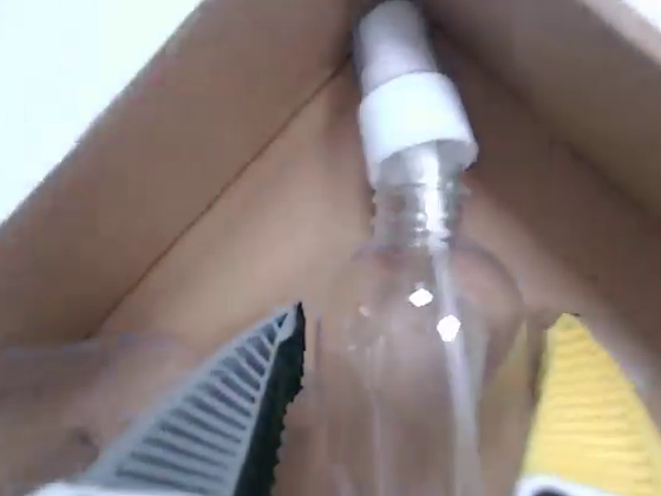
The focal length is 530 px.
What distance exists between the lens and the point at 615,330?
0.132m

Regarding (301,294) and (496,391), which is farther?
(301,294)

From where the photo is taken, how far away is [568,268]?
13.6 centimetres

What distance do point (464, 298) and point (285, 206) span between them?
0.238 feet

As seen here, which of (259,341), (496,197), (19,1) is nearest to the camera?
(259,341)

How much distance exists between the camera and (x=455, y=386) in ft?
0.304

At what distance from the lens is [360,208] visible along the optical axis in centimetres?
14.9

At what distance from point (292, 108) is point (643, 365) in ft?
0.375

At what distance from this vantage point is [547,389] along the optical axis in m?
0.092

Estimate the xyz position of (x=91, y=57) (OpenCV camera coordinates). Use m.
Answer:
(-0.077, -0.062, 0.174)

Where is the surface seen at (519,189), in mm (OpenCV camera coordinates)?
(51, -16, 141)

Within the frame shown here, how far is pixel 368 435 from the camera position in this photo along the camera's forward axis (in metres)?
0.097

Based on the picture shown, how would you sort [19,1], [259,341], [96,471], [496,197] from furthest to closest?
[19,1]
[496,197]
[259,341]
[96,471]

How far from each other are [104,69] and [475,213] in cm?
12.5

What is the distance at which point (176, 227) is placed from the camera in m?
0.157

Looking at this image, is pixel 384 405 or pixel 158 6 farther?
pixel 158 6

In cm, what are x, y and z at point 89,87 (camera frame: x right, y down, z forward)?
(-7.8, -5.1, 17.3)

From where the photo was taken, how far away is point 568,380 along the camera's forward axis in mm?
94

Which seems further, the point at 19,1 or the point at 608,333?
the point at 19,1

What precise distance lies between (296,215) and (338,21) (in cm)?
5.3

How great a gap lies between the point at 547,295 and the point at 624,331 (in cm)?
2.0

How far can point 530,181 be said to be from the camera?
14.1 centimetres

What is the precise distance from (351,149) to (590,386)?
88mm
